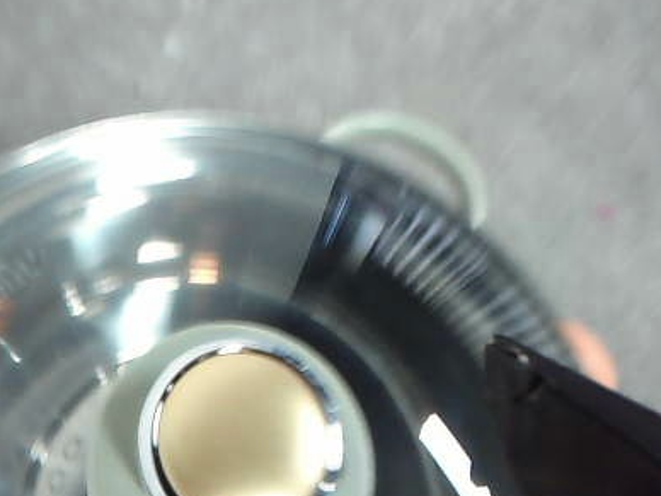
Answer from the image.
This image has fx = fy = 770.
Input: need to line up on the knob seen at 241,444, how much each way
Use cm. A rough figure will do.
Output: The planar move that aligns the end effector with the knob seen at 241,444 is 0 centimeters right and 4 centimeters down.
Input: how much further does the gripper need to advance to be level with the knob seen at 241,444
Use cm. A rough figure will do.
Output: The gripper's remaining advance to be level with the knob seen at 241,444 is 3 centimeters.
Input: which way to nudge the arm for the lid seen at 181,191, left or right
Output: With respect to the fingers, the lid seen at 181,191 is located on the left.
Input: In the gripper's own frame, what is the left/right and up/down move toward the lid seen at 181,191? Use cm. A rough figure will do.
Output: The sideways and vertical offset from the gripper's axis to the lid seen at 181,191 is 2 centimeters left and 2 centimeters down.
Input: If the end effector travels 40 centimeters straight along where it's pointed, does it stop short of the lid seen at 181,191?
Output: no
